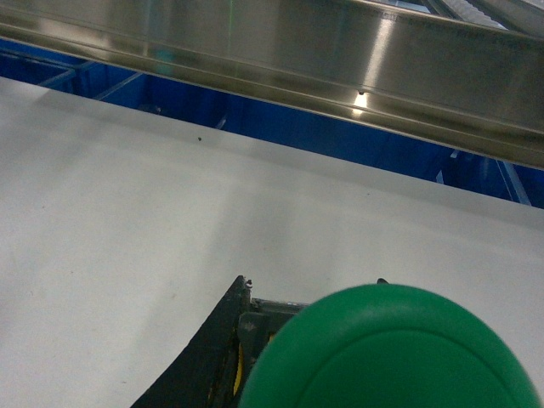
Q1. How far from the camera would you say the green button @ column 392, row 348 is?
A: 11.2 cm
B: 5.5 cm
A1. B: 5.5 cm

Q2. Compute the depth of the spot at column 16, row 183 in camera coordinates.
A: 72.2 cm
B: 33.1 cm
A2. B: 33.1 cm

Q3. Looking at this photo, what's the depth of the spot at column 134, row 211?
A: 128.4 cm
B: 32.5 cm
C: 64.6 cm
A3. B: 32.5 cm

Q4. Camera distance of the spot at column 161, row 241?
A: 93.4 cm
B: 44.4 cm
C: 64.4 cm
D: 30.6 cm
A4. D: 30.6 cm

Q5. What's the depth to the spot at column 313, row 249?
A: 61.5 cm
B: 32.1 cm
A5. B: 32.1 cm

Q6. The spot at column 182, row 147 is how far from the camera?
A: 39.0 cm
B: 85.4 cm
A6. A: 39.0 cm

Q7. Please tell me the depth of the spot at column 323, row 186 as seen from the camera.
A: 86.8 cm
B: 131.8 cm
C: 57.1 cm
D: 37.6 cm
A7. D: 37.6 cm

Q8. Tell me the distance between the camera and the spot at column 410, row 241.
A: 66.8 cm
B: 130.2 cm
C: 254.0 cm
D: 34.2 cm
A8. D: 34.2 cm

